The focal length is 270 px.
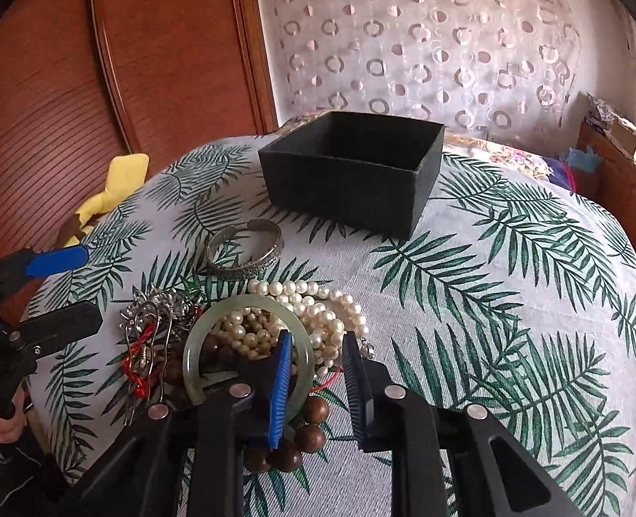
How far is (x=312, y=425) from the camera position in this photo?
0.340 feet

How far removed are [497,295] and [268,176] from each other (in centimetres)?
19.7

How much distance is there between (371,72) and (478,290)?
2.07 metres

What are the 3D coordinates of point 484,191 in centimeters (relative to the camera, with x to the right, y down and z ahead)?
(16.9, -7.0, 23.3)

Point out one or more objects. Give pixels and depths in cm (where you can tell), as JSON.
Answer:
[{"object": "pearl strand", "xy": [314, 306]}, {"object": "silver cuff", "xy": [248, 249], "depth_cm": 20.7}, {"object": "pale green jade bangle", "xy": [196, 345]}, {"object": "wooden wardrobe", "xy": [98, 86]}, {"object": "open black box", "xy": [354, 174], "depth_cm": 17.4}]

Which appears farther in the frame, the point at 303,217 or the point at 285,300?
the point at 303,217

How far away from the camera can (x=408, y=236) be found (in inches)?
7.34

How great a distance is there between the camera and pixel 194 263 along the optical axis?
0.20 metres

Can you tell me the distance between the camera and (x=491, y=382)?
110mm

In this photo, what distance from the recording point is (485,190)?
9.24 inches

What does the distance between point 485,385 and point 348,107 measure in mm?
2224

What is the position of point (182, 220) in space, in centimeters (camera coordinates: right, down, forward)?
(-14.2, -4.2, 25.9)

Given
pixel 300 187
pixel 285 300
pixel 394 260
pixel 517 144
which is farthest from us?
pixel 517 144

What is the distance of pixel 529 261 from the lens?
0.532ft

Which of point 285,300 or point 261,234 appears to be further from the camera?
point 261,234

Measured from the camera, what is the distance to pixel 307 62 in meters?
1.75

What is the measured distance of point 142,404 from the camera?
120 mm

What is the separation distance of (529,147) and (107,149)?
2.44 meters
